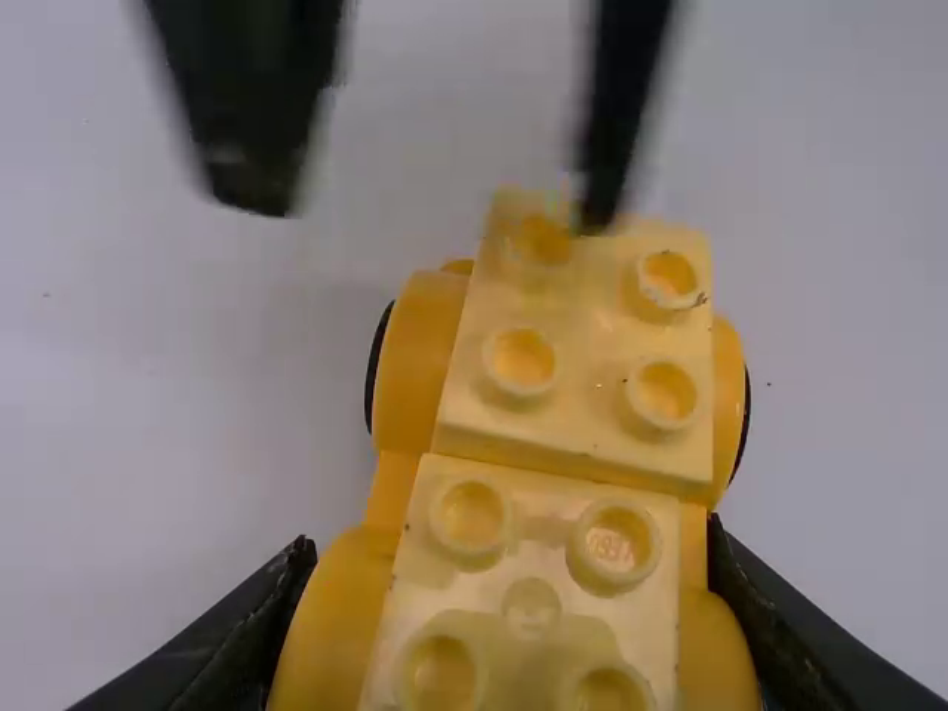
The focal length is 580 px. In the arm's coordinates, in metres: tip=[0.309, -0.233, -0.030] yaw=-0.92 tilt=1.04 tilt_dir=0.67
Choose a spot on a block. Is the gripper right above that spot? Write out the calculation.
Block: at (531, 600)
Spot straight below the gripper: (489, 571)
Error right in the image ≈ 0.006 m
Error up in the image ≈ -0.011 m
Image right, in the arm's axes = (cos(yaw), sin(yaw)) = (cos(-0.92), sin(-0.92)) = (0.606, -0.796)
Image up, in the arm's axes = (-sin(yaw), cos(yaw)) = (0.796, 0.606)
Move = error right × image right + error up × image up = 0.006 × (0.606, -0.796) + (-0.011) × (0.796, 0.606) = (-0.005, -0.011) m
New position = tip + move = (0.309, -0.233) + (-0.005, -0.011) = (0.304, -0.244) m
Distance to move = √((-0.005)² + (-0.011)²) = 0.012 m
Lined up (within 0.02 m)? 0.012 < 0.02, so yes
